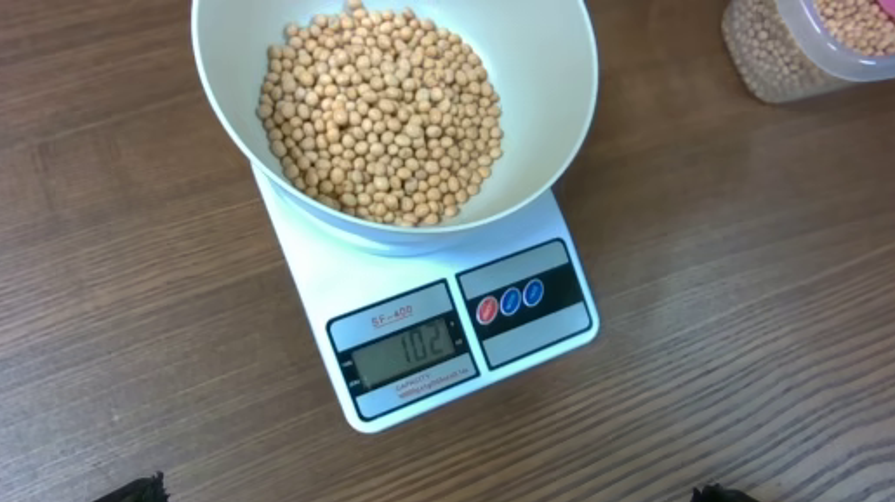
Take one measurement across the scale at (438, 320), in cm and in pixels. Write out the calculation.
Actual span ≈ 14.9 cm
Edges: (304, 305), (558, 211)
Span in the image = √((558 - 304)² + (305 - 211)²) = 271 px
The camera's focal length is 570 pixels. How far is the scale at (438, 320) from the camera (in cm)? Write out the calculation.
Depth = focal length · actual span / span in the image = 570 · 14.9 / 271 = 31.3 cm
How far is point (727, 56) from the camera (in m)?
0.394
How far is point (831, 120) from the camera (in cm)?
40.3
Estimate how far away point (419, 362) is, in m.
0.296
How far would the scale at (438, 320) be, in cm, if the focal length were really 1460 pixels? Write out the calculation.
Depth = focal length · actual span / span in the image = 1460 · 14.9 / 271 = 80.3 cm
